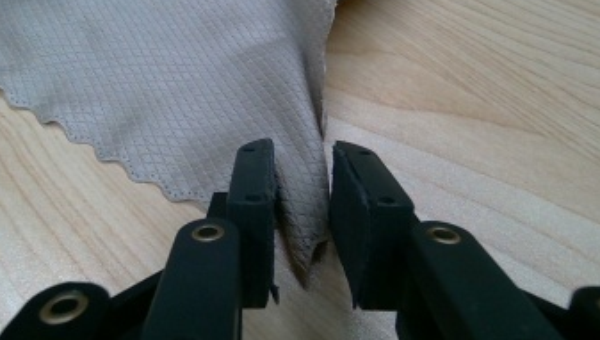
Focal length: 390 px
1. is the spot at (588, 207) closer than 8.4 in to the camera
Yep
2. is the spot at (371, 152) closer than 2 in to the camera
Nope
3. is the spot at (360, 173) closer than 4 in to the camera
Yep
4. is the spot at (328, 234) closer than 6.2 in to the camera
Yep
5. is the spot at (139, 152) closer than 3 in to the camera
Nope
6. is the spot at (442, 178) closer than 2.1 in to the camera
Nope
